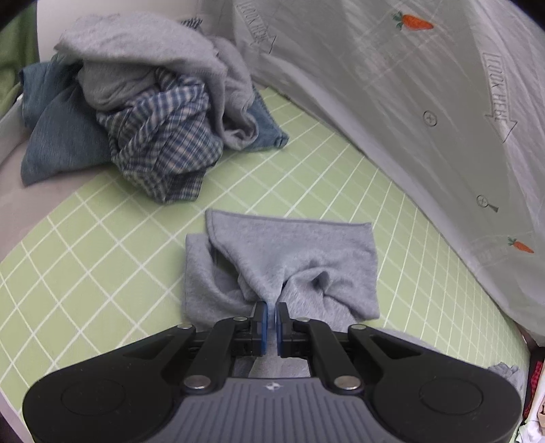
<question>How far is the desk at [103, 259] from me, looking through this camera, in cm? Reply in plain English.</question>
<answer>Relative to the camera, the desk at [103, 259] sits at a depth of 21.6 centimeters.</answer>
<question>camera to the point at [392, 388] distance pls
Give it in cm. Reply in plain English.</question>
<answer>From the viewpoint of this photo, the point at [392, 388] is 5.1 centimeters away.</answer>
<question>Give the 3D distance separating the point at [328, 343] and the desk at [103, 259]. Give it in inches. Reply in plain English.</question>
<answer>The distance from the point at [328, 343] to the desk at [103, 259] is 9.4 inches.</answer>
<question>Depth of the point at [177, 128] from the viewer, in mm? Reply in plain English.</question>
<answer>The distance between the lens and the point at [177, 128] is 202 millimeters.</answer>
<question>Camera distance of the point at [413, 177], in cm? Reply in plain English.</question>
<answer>The camera sees the point at [413, 177] at a depth of 45.0 centimeters.</answer>
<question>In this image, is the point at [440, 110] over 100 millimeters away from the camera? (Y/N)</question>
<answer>Y</answer>
